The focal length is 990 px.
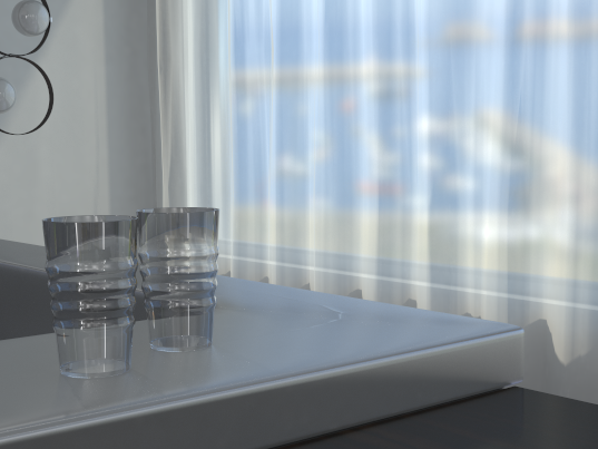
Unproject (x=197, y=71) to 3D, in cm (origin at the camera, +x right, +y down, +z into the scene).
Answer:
(-51, -77, 502)

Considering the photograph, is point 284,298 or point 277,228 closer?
point 284,298

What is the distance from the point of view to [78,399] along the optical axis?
68 centimetres

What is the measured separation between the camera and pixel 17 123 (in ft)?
16.7

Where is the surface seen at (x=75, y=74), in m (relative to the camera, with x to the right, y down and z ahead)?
(-1.18, -0.79, 5.27)

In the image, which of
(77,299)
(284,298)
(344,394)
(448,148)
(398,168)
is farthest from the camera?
(398,168)

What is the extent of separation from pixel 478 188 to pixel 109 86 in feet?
8.12

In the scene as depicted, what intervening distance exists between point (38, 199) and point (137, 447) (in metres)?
4.68

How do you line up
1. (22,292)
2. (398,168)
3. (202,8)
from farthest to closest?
1. (202,8)
2. (398,168)
3. (22,292)

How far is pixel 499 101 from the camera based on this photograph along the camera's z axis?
11.7 feet

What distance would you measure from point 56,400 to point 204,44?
175 inches

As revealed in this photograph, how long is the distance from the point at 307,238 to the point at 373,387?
12.2 feet

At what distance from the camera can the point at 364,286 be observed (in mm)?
4216

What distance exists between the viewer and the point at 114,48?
541 cm

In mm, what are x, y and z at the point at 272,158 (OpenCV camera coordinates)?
(-124, -304, 4609)

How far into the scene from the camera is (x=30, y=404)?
0.67m

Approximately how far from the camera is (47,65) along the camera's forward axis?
17.0 ft

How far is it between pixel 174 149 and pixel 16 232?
0.92 meters

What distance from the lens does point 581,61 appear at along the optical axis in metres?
3.30

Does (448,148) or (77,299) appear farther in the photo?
(448,148)

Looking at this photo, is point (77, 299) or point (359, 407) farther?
point (359, 407)

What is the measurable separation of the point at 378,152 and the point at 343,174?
0.90 feet

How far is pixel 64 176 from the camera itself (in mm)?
5259
